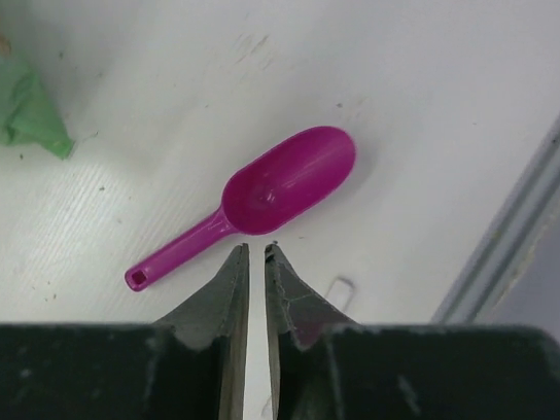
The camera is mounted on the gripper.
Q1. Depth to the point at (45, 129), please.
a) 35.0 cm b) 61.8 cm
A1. a

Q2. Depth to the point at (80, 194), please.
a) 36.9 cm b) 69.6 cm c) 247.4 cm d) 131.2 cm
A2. a

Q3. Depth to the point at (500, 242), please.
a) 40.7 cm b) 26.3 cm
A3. a

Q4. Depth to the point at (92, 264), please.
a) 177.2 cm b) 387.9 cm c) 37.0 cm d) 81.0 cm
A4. c

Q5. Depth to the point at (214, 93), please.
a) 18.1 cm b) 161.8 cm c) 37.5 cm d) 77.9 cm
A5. c

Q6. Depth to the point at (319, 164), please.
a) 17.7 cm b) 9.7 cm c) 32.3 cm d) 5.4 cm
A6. c

